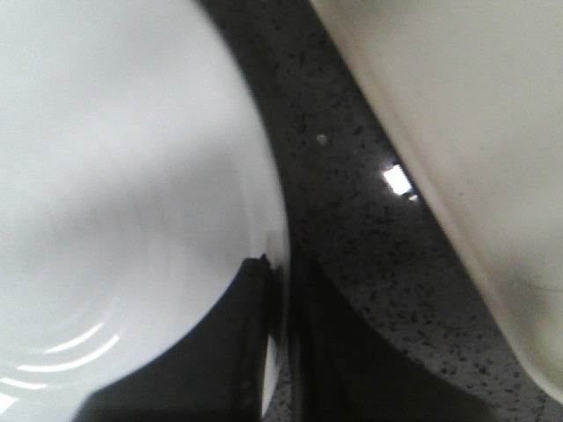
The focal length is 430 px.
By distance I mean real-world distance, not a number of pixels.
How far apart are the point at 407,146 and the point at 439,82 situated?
1.8cm

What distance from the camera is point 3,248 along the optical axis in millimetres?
143

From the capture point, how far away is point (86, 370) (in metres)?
0.149

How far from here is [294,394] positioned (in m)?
0.098

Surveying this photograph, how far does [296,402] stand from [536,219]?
78 millimetres

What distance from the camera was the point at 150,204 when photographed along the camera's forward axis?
13.5 centimetres

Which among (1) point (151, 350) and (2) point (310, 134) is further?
(1) point (151, 350)

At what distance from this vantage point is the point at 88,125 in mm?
132

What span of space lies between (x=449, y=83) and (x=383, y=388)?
0.263 ft

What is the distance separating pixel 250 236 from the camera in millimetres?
133

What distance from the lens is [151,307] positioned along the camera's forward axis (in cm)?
14.2

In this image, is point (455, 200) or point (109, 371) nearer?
point (455, 200)

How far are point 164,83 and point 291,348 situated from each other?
0.082 metres

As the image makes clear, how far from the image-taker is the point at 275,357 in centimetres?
13.2

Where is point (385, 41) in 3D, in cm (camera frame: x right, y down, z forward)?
(2.7, -3.9, 11.2)

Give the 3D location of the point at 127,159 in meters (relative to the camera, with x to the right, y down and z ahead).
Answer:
(-0.047, -0.010, 0.132)

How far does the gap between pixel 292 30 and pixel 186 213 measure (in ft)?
0.204

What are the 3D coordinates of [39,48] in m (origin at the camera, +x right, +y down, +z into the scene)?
(-0.072, -0.042, 0.128)

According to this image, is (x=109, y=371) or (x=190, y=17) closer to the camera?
(x=190, y=17)

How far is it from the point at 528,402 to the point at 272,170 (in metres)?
0.100

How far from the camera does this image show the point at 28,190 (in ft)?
0.451
